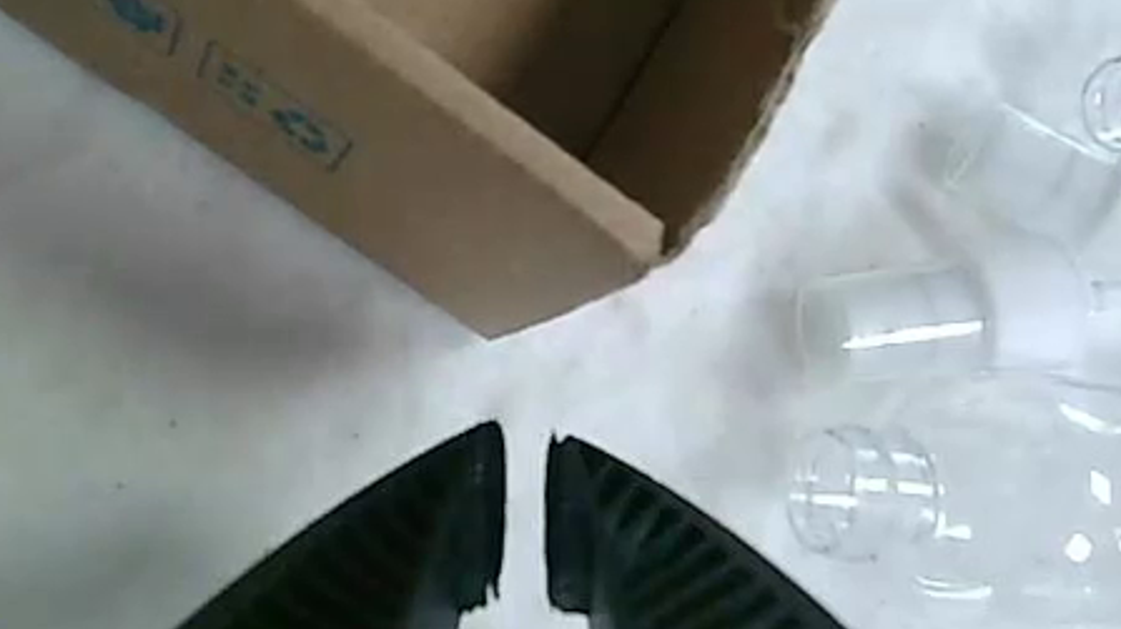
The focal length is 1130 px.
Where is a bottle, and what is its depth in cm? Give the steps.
Location: (1047, 499)
Edge pixels: (1078, 623), (1087, 385)
Apparent size = √((1087 − 1078)² + (623 − 385)²) = 238 px
True size ≈ 4.5 cm
Distance = focal length × true size ÷ apparent size = 1130 × 4.5 ÷ 238 = 21.4 cm
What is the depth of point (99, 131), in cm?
16.7
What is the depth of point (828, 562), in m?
0.199
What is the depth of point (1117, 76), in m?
0.233
